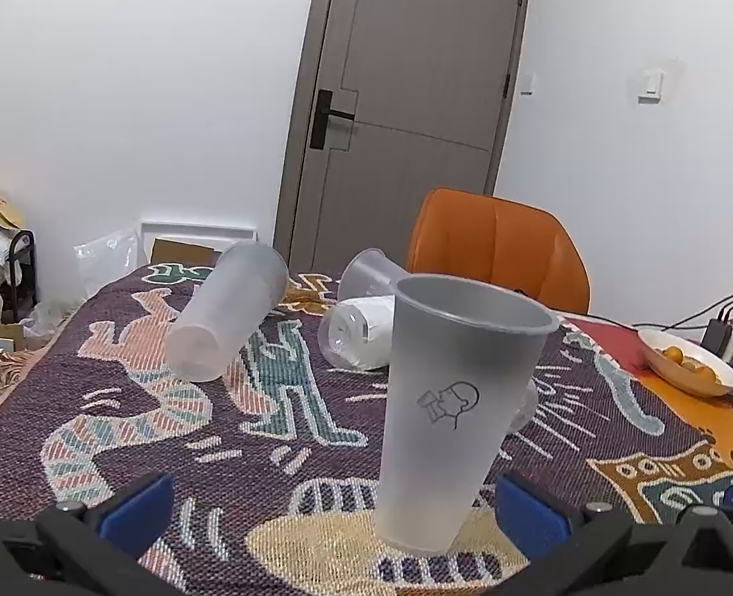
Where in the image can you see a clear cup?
[368,275]

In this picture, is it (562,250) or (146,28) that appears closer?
(562,250)

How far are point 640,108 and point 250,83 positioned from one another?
1.32 m

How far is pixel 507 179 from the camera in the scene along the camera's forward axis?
192.5 centimetres

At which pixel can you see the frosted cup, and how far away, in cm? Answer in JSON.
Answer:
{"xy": [443, 407], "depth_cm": 21.9}

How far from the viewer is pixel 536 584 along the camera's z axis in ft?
0.21

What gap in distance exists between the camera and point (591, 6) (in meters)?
1.37

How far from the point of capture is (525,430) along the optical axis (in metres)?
0.41

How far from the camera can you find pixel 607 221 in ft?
4.41

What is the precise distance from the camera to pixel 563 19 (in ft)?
5.03

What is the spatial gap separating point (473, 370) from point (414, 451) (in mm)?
54

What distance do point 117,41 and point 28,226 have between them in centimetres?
80.1

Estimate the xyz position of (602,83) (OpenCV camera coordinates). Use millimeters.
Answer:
(766, -715, 1353)

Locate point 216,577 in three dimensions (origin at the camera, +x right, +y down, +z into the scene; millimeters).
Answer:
(-75, 139, 209)

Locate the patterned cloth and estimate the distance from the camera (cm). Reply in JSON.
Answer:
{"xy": [236, 447], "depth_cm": 31.6}

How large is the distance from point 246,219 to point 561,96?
126.9cm

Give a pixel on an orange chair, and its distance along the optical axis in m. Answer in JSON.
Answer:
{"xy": [499, 249], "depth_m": 1.098}

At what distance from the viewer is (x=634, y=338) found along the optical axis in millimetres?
800

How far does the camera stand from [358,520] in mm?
274

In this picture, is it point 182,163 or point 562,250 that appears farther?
point 182,163

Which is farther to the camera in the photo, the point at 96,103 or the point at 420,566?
the point at 96,103
